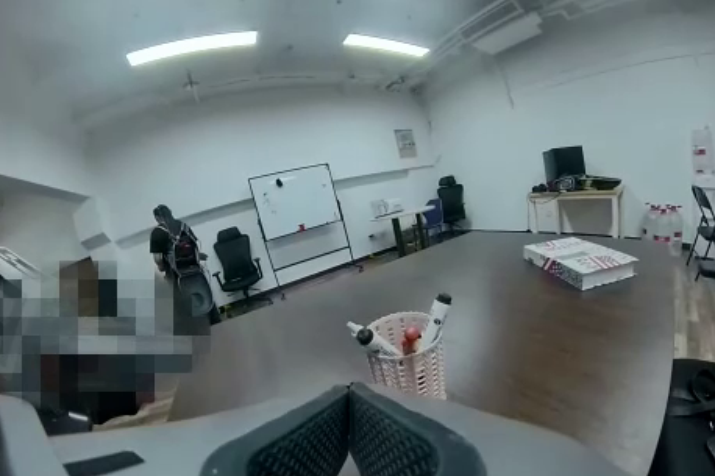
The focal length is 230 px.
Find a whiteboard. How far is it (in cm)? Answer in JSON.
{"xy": [295, 200], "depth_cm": 333.3}
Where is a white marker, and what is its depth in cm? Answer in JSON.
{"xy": [441, 306], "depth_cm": 21.5}
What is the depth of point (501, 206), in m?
3.50
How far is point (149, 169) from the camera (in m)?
2.52
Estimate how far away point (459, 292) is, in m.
0.51
